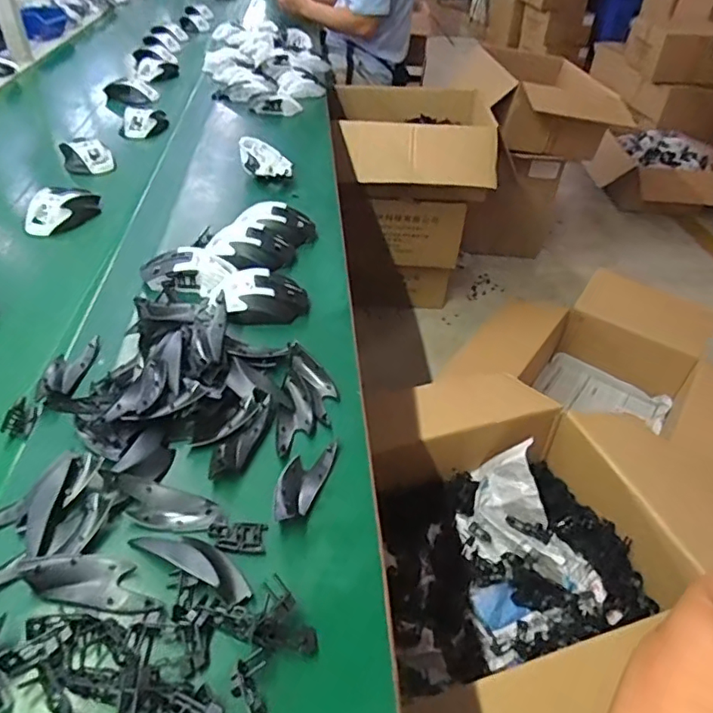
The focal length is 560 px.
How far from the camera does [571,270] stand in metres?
2.071

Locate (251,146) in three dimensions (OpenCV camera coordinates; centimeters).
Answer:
(-17.3, -34.7, 92.2)

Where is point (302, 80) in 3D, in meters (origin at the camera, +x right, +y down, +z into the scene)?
(-0.120, -0.613, 1.238)

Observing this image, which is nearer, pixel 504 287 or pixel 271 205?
pixel 271 205

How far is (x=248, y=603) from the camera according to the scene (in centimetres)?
39.1

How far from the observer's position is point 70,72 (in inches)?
57.83

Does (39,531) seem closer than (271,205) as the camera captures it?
Yes

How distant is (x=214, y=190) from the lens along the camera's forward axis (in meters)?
0.890

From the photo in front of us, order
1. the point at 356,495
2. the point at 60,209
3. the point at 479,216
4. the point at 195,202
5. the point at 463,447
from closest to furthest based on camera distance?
the point at 356,495 < the point at 60,209 < the point at 195,202 < the point at 463,447 < the point at 479,216

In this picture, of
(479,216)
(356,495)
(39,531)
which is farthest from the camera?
(479,216)

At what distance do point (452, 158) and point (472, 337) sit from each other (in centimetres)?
60.7

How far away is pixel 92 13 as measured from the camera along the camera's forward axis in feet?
5.165

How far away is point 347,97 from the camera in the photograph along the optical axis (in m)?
1.660

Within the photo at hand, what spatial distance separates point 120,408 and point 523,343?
4.830 feet

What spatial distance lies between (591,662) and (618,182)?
7.046 ft

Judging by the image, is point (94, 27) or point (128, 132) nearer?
point (128, 132)

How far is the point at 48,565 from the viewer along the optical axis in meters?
0.387

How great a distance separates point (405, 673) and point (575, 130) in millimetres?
1560

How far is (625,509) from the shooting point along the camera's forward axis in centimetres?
88.3

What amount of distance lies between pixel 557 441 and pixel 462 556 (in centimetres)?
26.7

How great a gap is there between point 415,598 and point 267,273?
21.28 inches

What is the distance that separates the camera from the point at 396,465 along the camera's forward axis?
42.97 inches

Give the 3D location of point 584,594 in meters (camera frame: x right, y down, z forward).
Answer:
(0.351, 0.367, 0.860)
